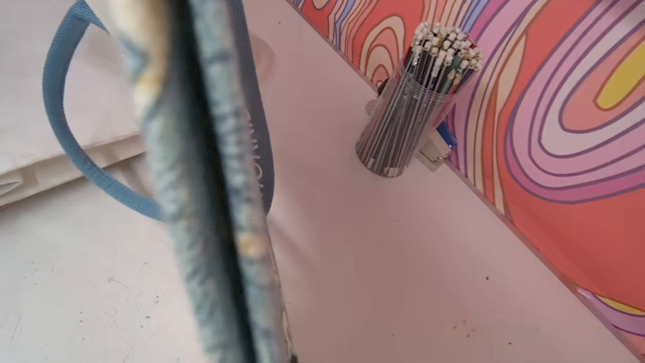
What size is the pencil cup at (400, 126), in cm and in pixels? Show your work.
Actual size ~ 13.9 cm
Edge pixels: (375, 173), (424, 86)
Apparent size = sqrt((424 - 375)**2 + (173 - 86)**2) = 100 px
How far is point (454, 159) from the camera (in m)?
0.59
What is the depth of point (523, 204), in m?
0.53
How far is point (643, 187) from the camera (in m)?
0.42
